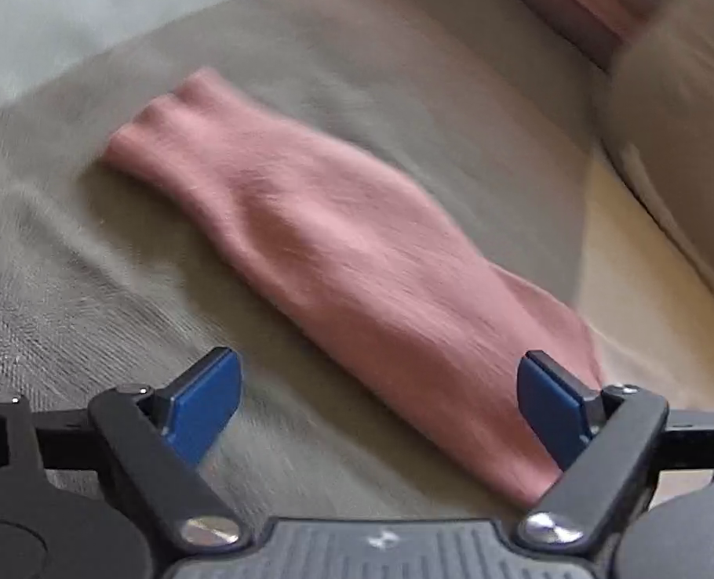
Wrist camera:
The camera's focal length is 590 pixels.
<question>distance from camera to the pink garment at (x=326, y=234)? Answer in a sentence.</question>
<answer>Along the camera's viewing axis, the pink garment at (x=326, y=234) is 18 centimeters out.</answer>
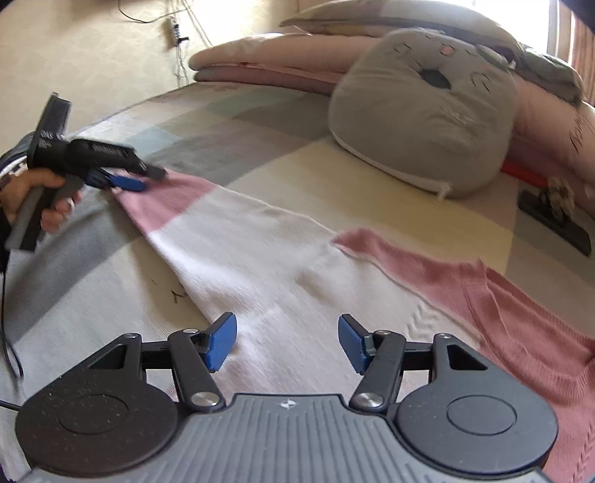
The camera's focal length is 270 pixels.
<question>distance from camera to the checked bedspread at (x=372, y=178)? Answer in a sentence.</question>
<answer>Along the camera's viewing axis, the checked bedspread at (x=372, y=178) is 36 centimeters out.</answer>
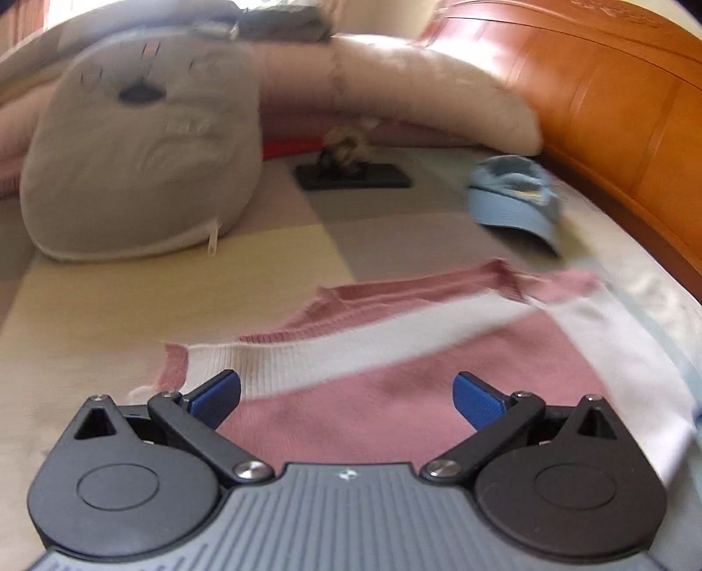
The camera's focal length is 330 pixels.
<question>distance from camera to the light blue cap at (x=513, y=198)? Answer in a sentence.</question>
<answer>Along the camera's viewing axis, the light blue cap at (x=513, y=198) is 41 centimeters out.</answer>
